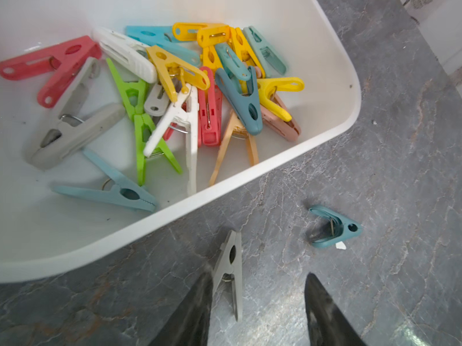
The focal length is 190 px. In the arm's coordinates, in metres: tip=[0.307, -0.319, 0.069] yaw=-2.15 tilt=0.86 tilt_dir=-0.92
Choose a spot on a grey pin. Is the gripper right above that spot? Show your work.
Grey pin: pixel (230, 270)
Going straight down, the gripper lands at: (230, 267)
Error right in the picture ≈ 0.000 m
Error up in the picture ≈ -0.002 m
Picture right, in the arm's axes = (cos(yaw), sin(yaw)) = (cos(-2.15), sin(-2.15)) = (-0.547, -0.837)
Picture up, in the arm's axes = (-sin(yaw), cos(yaw)) = (0.837, -0.547)
Move = error right × picture right + error up × picture up = 0.000 × (-0.547, -0.837) + (-0.002) × (0.837, -0.547) = (-0.002, 0.001) m
Goal = tip + move = (0.307, -0.319) + (-0.002, 0.001) = (0.305, -0.318) m
Length of the move = √((-0.002)² + 0.001²) = 0.002 m
Lined up (within 0.02 m)? 0.002 < 0.02, so yes
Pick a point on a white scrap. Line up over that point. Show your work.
White scrap: pixel (341, 246)
Going straight down, the gripper lands at: (230, 267)
Error right in the picture ≈ 0.108 m
Error up in the picture ≈ 0.013 m
Picture right, in the arm's axes = (cos(yaw), sin(yaw)) = (cos(-2.15), sin(-2.15)) = (-0.547, -0.837)
Picture up, in the arm's axes = (-sin(yaw), cos(yaw)) = (0.837, -0.547)
Move = error right × picture right + error up × picture up = 0.108 × (-0.547, -0.837) + 0.013 × (0.837, -0.547) = (-0.048, -0.098) m
Goal = tip + move = (0.307, -0.319) + (-0.048, -0.098) = (0.259, -0.417) m
Length of the move = √((-0.048)² + (-0.098)²) = 0.109 m
Lined up before moving (within 0.02 m)? 0.109 ≥ 0.02, so no
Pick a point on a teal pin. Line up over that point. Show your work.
Teal pin: pixel (332, 228)
Going straight down, the gripper lands at: (230, 267)
Error right in the picture ≈ 0.093 m
Error up in the picture ≈ 0.027 m
Picture right, in the arm's axes = (cos(yaw), sin(yaw)) = (cos(-2.15), sin(-2.15)) = (-0.547, -0.837)
Picture up, in the arm's axes = (-sin(yaw), cos(yaw)) = (0.837, -0.547)
Move = error right × picture right + error up × picture up = 0.093 × (-0.547, -0.837) + 0.027 × (0.837, -0.547) = (-0.028, -0.093) m
Goal = tip + move = (0.307, -0.319) + (-0.028, -0.093) = (0.279, -0.412) m
Length of the move = √((-0.028)² + (-0.093)²) = 0.097 m
Lined up before moving (within 0.02 m)? 0.097 ≥ 0.02, so no
